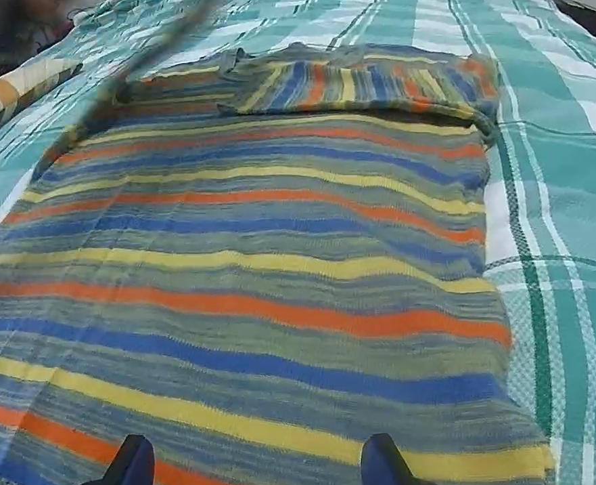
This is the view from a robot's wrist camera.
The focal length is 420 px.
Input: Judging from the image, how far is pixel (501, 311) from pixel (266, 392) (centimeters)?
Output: Straight line: 10.0 centimetres.
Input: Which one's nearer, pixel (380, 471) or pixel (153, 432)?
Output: The closer one is pixel (380, 471).
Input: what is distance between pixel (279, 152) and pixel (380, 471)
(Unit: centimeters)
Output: 21.4 centimetres or so.
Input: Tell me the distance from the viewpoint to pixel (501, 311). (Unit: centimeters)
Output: 15.5 centimetres.
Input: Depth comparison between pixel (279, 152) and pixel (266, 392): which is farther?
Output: That would be pixel (279, 152).
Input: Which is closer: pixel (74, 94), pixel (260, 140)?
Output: Pixel (260, 140), I think.
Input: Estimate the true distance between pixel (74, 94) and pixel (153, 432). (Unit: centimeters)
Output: They're about 56.4 centimetres apart.
